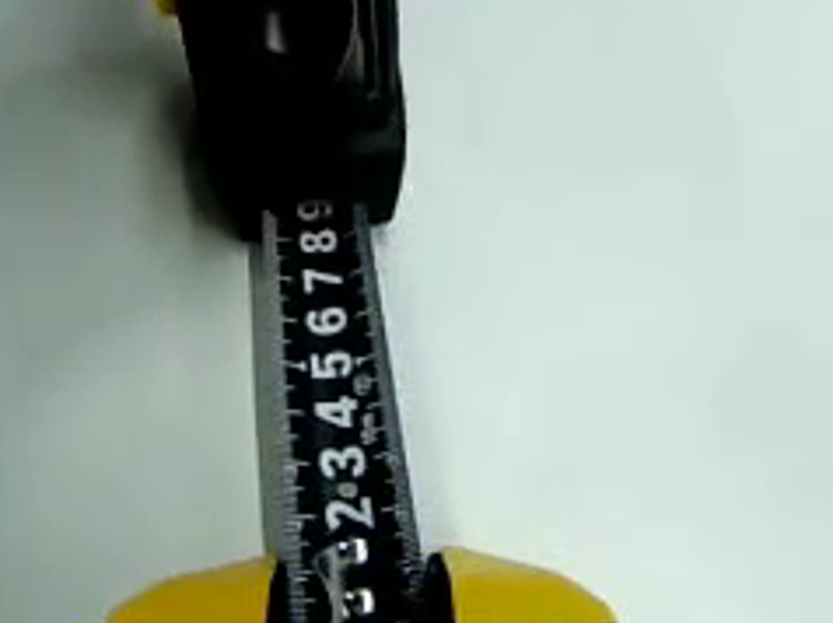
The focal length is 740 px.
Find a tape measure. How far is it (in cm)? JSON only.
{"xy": [348, 551], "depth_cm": 11.7}
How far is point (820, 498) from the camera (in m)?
0.126
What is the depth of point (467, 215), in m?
0.177
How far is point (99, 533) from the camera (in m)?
0.131
